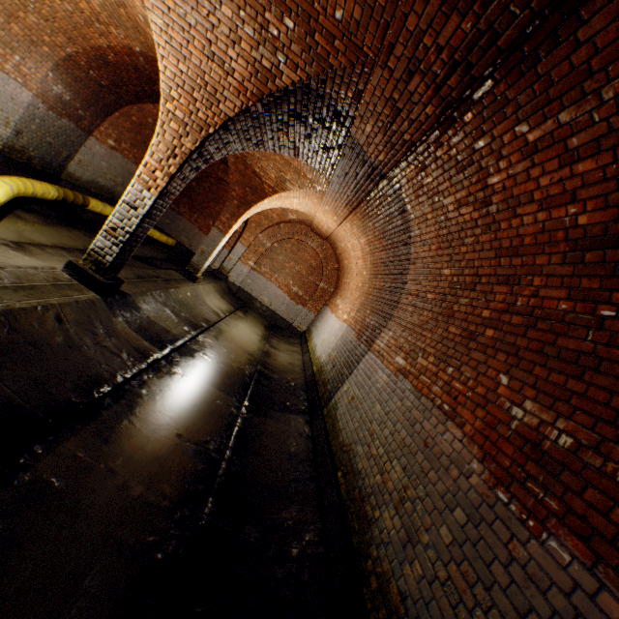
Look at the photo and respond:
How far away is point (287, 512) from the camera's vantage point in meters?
3.69

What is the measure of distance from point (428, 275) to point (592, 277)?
2.70 m

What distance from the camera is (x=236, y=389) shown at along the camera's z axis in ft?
21.0

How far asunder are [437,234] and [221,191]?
12.9 metres

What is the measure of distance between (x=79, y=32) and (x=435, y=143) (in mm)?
8382

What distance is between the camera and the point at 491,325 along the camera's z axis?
3230mm

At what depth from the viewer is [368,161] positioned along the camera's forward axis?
193 inches

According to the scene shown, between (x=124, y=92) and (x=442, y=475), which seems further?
(x=124, y=92)

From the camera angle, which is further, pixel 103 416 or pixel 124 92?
pixel 124 92

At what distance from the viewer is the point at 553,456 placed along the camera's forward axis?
2076 mm

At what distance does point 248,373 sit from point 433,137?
610 cm

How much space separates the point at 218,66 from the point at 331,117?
164cm

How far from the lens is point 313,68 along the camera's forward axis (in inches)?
142

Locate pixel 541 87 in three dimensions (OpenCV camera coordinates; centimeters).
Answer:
(168, -161, 224)

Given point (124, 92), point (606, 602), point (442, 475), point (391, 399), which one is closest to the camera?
point (606, 602)

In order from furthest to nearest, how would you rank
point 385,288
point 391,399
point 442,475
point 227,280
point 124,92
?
point 227,280 → point 124,92 → point 385,288 → point 391,399 → point 442,475

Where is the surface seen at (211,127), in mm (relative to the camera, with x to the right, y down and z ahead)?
(-1456, -2704, 4590)

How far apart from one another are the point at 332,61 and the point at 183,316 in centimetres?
605

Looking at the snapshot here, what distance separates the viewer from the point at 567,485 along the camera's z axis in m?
1.91

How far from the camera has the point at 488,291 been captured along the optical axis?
340 cm

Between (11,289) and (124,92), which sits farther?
(124,92)

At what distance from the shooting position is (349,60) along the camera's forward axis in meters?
3.32

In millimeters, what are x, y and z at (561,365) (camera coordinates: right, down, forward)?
(1902, 420, 2336)
